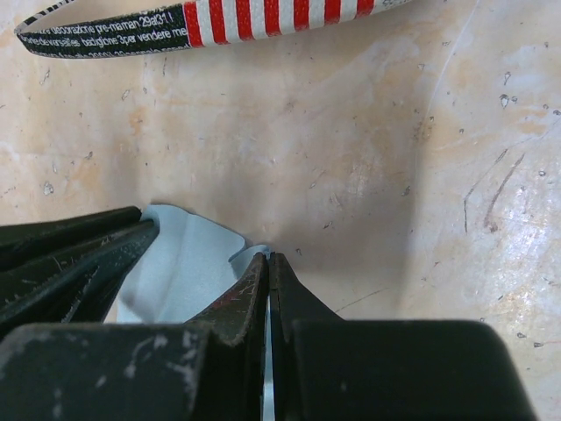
<question>If you stretched a string from the spot at (348, 150) straight to the spot at (487, 394), how long would it be? A rough figure will do.</question>
<answer>Approximately 11 centimetres.</answer>
<question>How much farther from the viewer is the spot at (243, 232) than the spot at (487, 394)? A rough figure will do.</question>
<answer>The spot at (243, 232) sits 13 centimetres further back.</answer>
<question>Give me the depth of the spot at (38, 168). A rough figure will do.</question>
<answer>I'd estimate 21 centimetres.</answer>
<question>Verify: the spot at (233, 319) has smaller depth from the camera than the spot at (348, 150). Answer yes or no.</question>
<answer>yes</answer>
<question>how far is it the spot at (12, 132) to the spot at (243, 232)
A rough figure will do.</question>
<answer>Close to 17 centimetres.</answer>
